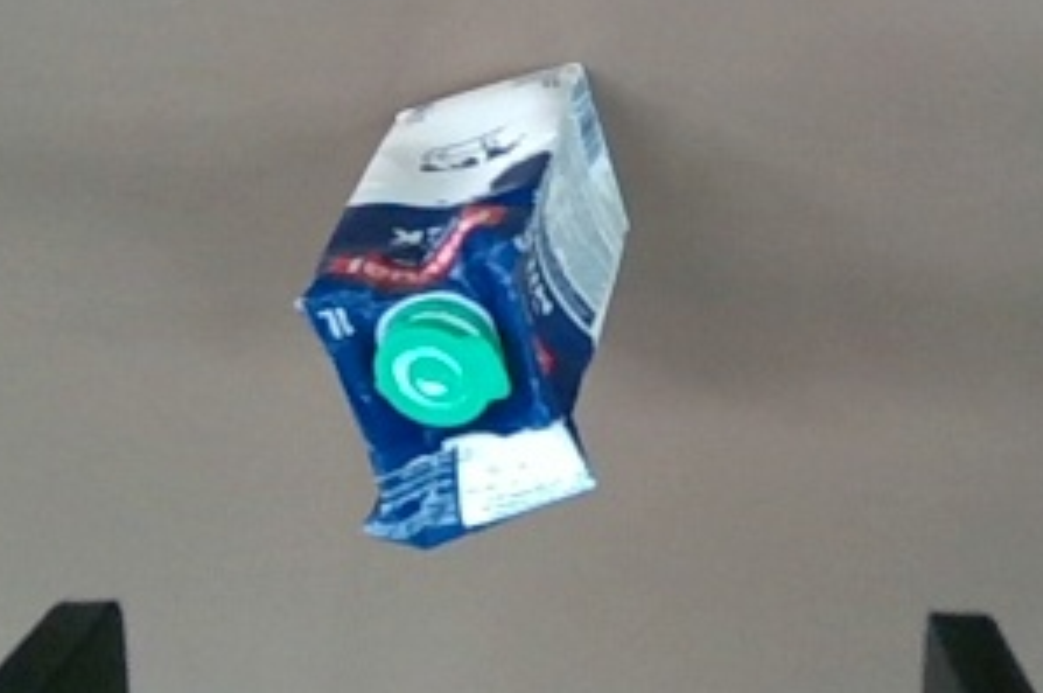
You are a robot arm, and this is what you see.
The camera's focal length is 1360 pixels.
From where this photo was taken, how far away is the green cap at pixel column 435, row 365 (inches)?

13.3 in

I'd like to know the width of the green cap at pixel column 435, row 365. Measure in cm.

3.4 cm

